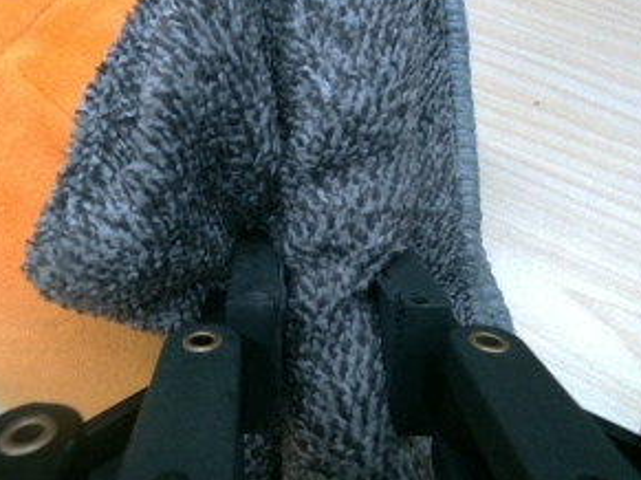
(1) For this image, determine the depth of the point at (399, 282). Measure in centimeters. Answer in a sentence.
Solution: The distance from the camera to the point at (399, 282) is 8.2 cm.
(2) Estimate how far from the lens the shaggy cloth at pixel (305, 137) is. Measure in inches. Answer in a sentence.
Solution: The shaggy cloth at pixel (305, 137) has a depth from the camera of 3.2 in.
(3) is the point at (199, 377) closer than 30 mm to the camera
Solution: No.
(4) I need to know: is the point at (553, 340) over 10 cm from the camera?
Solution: Yes.
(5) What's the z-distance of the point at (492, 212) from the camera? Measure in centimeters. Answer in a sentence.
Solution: The estimated depth of the point at (492, 212) from the camera is 20.5 cm.
